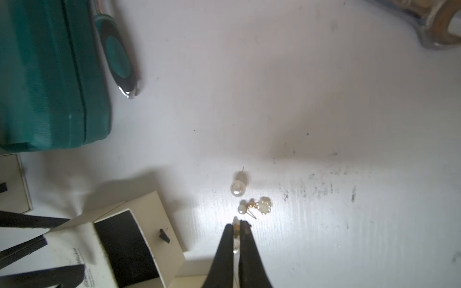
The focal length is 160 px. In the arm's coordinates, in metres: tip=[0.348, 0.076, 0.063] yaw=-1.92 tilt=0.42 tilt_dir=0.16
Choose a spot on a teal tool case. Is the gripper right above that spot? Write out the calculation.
Teal tool case: at (55, 106)
Where the gripper would land: (244, 197)
Error right in the picture ≈ -0.140 m
Error up in the picture ≈ 0.072 m
Picture right, in the arm's axes = (cos(yaw), sin(yaw)) = (cos(-1.92), sin(-1.92)) = (-0.342, -0.940)
Picture up, in the arm's axes = (-sin(yaw), cos(yaw)) = (0.940, -0.342)
Move = error right × picture right + error up × picture up = -0.140 × (-0.342, -0.940) + 0.072 × (0.940, -0.342) = (0.116, 0.107) m
Goal = tip + move = (0.348, 0.076) + (0.116, 0.107) = (0.464, 0.183) m
Length of the move = √(0.116² + 0.107²) = 0.158 m
Lined up (within 0.02 m)? 0.158 ≥ 0.02, so no
